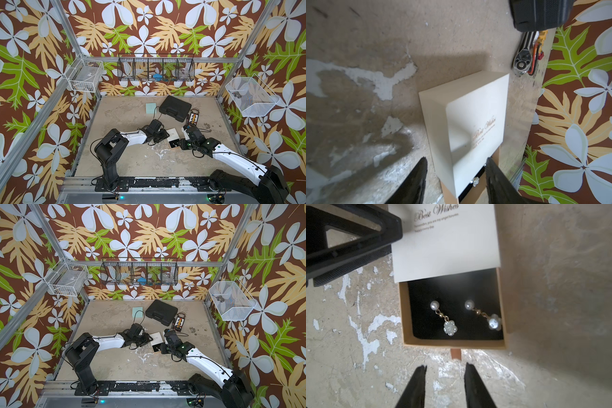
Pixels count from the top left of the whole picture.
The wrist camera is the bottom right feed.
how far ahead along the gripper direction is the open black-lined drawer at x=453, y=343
Approx. 3.5 cm.
